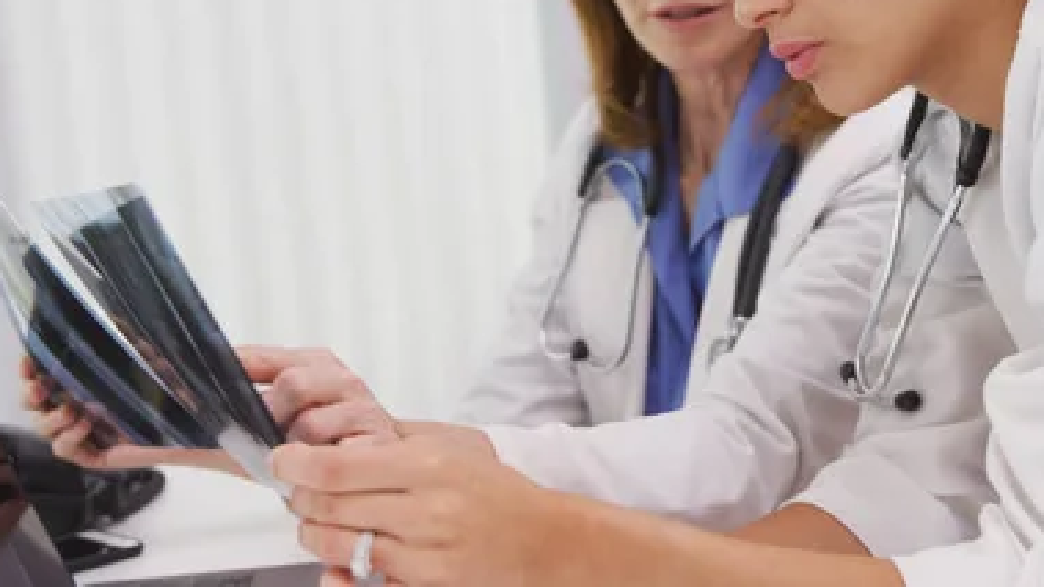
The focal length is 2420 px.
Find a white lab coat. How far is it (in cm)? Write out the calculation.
Location: (764, 373)
Edges: (477, 384), (1006, 345)
Apparent size = sqrt((1006 - 477)^2 + (384 - 345)^2) = 530 px
True size ≈ 36.2 cm
Depth = focal length * true size / apparent size = 2420 * 36.2 / 530 = 165.3 cm
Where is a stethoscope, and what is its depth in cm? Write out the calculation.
Location: (929, 257)
Edges: (860, 398), (962, 122)
Apparent size = sqrt((962 - 860)^2 + (398 - 122)^2) = 294 px
True size ≈ 17.4 cm
Depth = focal length * true size / apparent size = 2420 * 17.4 / 294 = 143.2 cm
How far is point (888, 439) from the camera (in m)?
1.495
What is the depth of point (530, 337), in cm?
193.8
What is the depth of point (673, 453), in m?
1.600
